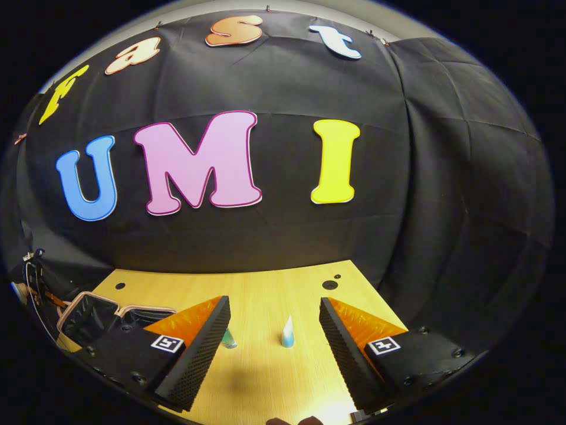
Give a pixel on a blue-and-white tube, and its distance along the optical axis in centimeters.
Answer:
(288,332), 34.2 centimeters

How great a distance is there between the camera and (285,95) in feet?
1.617

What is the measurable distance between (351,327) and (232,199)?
19.91 inches

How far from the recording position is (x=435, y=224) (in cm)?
58.3

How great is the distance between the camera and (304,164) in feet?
1.831

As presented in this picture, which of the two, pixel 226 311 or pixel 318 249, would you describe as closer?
pixel 226 311

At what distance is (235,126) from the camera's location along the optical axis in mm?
481

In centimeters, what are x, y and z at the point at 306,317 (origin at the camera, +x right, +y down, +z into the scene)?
(6.9, 33.2, 45.4)

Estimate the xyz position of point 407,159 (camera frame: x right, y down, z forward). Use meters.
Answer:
(0.521, -0.251, 0.637)

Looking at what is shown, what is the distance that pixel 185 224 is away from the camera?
54.6cm

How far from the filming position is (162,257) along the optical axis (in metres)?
0.589

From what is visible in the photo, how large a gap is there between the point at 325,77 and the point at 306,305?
871 millimetres

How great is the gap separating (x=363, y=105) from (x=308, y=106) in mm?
228

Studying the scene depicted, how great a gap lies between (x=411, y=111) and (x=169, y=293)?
1.297 meters

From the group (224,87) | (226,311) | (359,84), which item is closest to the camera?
(226,311)

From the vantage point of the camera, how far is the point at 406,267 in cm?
69.2

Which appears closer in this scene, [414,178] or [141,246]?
[141,246]

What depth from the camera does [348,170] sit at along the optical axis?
592mm
